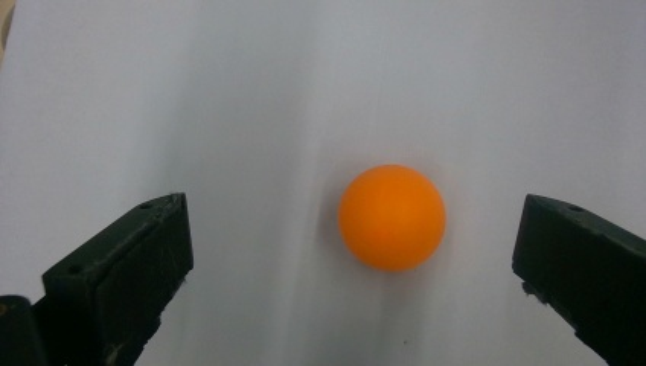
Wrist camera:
How wide must the gripper open to fit around the orange ball in centimeters? 3.9 centimetres.
